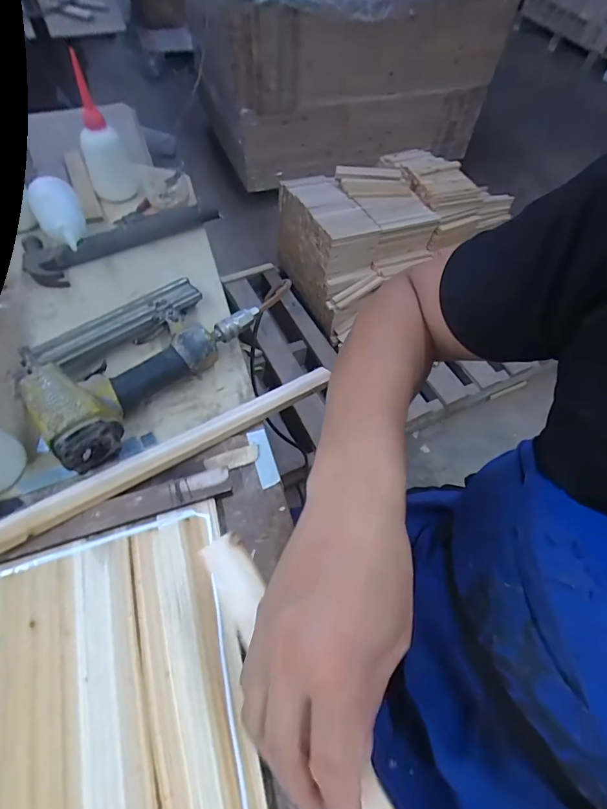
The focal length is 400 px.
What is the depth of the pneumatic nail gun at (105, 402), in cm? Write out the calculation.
Endpoints: (33, 422), (260, 307)
Actual size ≈ 28.4 cm
Apparent size = √((260 - 33)² + (422 - 307)²) = 254 px
Distance from the camera = focal length × actual size / apparent size = 400 × 28.4 / 254 = 44.7 cm
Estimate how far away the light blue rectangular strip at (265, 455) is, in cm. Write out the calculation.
Endpoints: (254, 429), (272, 487)
Actual size ≈ 6.1 cm
Apparent size = √((272 - 254)² + (487 - 429)²) = 61 px
Distance from the camera = focal length × actual size / apparent size = 400 × 6.1 / 61 = 40.0 cm
